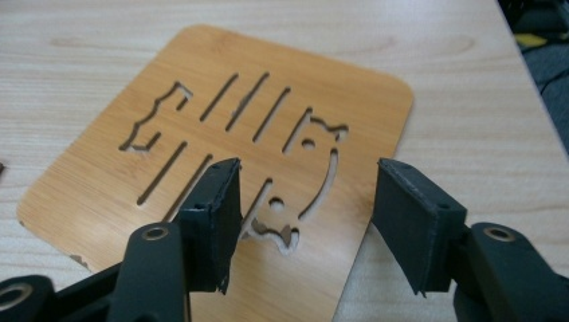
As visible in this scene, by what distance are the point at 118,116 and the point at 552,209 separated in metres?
0.198

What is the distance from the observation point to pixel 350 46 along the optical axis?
0.165 meters

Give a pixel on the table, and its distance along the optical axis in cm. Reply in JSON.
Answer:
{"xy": [469, 134], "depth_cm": 13.1}

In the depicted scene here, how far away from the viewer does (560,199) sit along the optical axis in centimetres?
11.4

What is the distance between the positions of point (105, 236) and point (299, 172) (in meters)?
0.085

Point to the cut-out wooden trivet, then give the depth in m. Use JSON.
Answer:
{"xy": [222, 134], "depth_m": 0.139}

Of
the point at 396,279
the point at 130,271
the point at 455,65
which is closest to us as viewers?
the point at 130,271

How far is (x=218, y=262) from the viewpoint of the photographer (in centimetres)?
7.2

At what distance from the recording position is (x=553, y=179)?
11.8cm

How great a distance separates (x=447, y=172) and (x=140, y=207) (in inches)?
5.19

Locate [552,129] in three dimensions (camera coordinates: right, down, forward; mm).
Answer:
(120, -14, 129)

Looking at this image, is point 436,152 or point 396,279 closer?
point 396,279

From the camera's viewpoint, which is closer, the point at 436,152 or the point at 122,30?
the point at 436,152

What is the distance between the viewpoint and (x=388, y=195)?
86 mm

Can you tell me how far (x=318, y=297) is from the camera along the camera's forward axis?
0.101m

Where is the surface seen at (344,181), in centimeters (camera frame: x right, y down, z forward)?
(2.6, 0.9, 12.3)

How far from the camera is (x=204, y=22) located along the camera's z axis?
0.608 ft

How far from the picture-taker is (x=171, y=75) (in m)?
0.159

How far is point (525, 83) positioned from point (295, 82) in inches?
4.47
